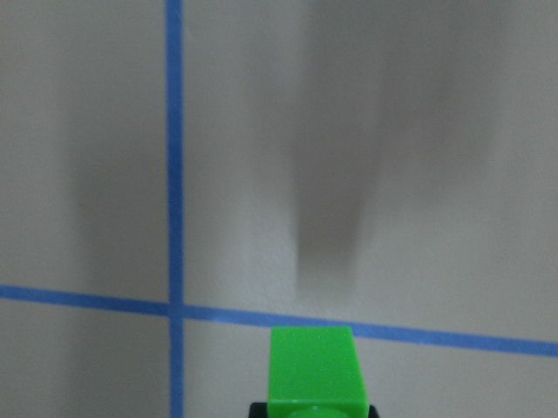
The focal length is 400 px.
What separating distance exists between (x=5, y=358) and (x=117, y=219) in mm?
138

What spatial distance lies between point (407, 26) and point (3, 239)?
0.28m

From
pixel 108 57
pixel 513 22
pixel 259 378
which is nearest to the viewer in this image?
pixel 513 22

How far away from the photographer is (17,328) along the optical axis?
0.911 ft

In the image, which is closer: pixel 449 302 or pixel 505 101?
pixel 505 101

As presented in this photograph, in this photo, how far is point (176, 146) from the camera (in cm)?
24.2

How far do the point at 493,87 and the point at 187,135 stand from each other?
17.4 cm

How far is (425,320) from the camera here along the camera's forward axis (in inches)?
9.94

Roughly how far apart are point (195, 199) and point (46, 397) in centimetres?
18.7

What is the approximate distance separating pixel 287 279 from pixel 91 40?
0.18 metres

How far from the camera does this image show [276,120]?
0.23 meters

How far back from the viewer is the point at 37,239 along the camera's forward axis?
262 millimetres

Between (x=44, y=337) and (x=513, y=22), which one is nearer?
(x=513, y=22)

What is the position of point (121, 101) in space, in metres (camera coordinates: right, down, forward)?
(-0.094, -0.063, 0.239)

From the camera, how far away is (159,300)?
264mm

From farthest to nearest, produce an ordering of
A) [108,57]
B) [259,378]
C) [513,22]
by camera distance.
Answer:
[259,378] → [108,57] → [513,22]

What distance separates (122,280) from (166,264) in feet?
0.11

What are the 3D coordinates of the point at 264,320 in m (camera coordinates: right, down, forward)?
(-0.010, 0.074, 0.262)

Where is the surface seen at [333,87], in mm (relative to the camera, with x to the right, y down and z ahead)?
(30, -68, 227)

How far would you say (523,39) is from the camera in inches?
8.44

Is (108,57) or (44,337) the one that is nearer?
(108,57)

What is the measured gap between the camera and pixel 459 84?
222mm

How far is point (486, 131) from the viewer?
22.6 centimetres
